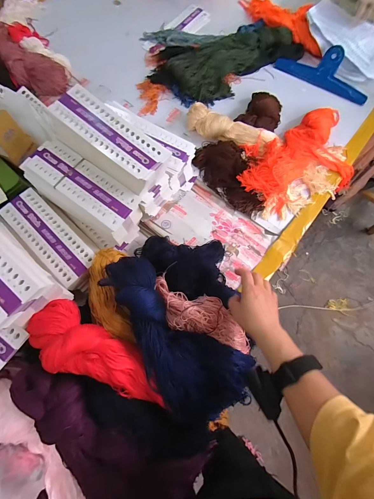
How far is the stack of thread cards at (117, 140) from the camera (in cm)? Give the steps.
Endpoints: (54, 101), (159, 178)
Physical size ≈ 26.4 cm
Size in the image = √((159 − 54)² + (178 − 101)²) = 130 px
Focal length ≈ 250 px
Depth = focal length × physical size ÷ size in the image = 250 × 26.4 ÷ 130 = 50.8 cm
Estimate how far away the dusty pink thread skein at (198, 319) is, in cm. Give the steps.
Endpoints: (158, 276), (249, 353)
Physical size ≈ 23.0 cm
Size in the image = √((249 − 158)² + (353 − 276)²) = 119 px
Depth = focal length × physical size ÷ size in the image = 250 × 23.0 ÷ 119 = 48.3 cm
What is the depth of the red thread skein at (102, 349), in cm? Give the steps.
Endpoints: (38, 311), (163, 406)
Physical size ≈ 25.5 cm
Size in the image = √((163 − 38)² + (406 − 311)²) = 157 px
Depth = focal length × physical size ÷ size in the image = 250 × 25.5 ÷ 157 = 40.6 cm
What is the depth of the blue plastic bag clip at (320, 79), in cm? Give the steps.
Endpoints: (277, 59), (367, 98)
Physical size ≈ 30.3 cm
Size in the image = √((367 − 277)² + (98 − 59)²) = 98 px
Depth = focal length × physical size ÷ size in the image = 250 × 30.3 ÷ 98 = 77.3 cm
